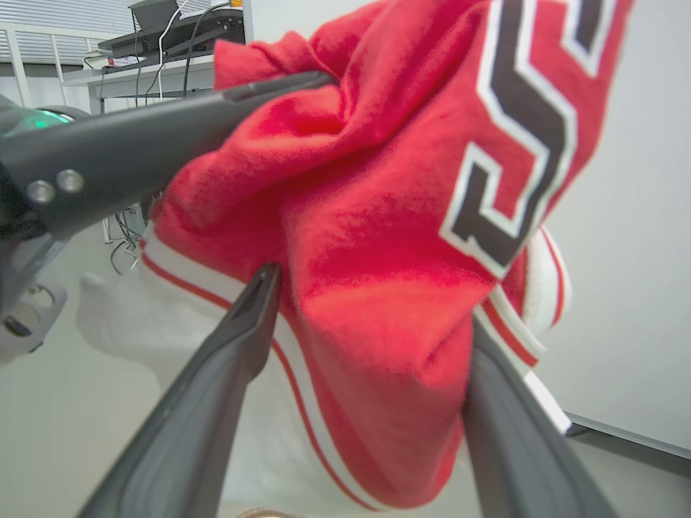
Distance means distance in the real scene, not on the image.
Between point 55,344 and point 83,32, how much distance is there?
1.80 metres

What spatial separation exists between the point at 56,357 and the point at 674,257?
56.78 inches

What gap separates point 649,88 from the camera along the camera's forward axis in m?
0.45

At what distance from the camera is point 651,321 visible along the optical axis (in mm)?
541

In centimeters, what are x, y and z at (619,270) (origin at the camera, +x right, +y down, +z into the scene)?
(43.9, 1.9, 54.4)

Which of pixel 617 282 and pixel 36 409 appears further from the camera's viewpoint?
pixel 36 409

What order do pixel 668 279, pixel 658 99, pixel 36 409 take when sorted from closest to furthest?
pixel 658 99, pixel 668 279, pixel 36 409

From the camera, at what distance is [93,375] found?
92.6cm

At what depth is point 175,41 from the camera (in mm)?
1049

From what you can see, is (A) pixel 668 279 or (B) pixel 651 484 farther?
(B) pixel 651 484

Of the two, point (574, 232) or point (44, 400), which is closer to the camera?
point (574, 232)

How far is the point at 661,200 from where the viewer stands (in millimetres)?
485

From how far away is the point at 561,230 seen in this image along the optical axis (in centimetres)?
56.7

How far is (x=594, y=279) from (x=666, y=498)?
1.363ft

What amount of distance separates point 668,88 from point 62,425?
4.155 feet

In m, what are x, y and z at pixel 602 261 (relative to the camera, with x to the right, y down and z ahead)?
(0.416, 0.004, 0.551)

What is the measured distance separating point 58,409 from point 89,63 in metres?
1.32

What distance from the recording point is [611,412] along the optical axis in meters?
0.62

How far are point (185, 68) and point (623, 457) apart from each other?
55.77 inches

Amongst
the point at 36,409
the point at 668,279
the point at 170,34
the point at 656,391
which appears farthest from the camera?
the point at 170,34

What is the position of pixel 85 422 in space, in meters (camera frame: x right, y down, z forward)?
(-0.582, 0.366, 0.780)

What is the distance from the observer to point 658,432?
23.18 inches

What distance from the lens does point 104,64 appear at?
4.406ft
